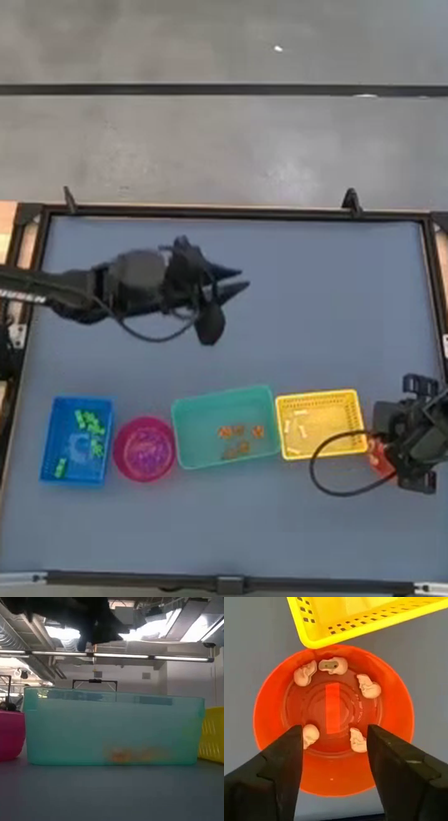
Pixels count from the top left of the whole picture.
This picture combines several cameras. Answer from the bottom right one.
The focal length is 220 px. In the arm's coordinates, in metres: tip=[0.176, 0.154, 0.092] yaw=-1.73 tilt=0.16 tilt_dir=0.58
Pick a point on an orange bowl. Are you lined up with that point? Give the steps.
Orange bowl: at (269, 692)
Where the gripper would land: (338, 694)
Gap right in the picture ≈ -0.052 m
Gap up in the picture ≈ 0.008 m
Picture right, in the arm's axes = (cos(yaw), sin(yaw)) = (cos(-1.73), sin(-1.73)) = (-0.159, -0.987)
Picture up, in the arm's axes = (-sin(yaw), cos(yaw)) = (0.987, -0.159)
Move = gap right × picture right + gap up × picture up = -0.052 × (-0.159, -0.987) + 0.008 × (0.987, -0.159) = (0.016, 0.050) m
New position = tip + move = (0.176, 0.154) + (0.016, 0.050) = (0.192, 0.204) m
Distance to move = √(0.016² + 0.050²) = 0.052 m
Lined up (within 0.02 m)? 0.052 ≥ 0.02, so no
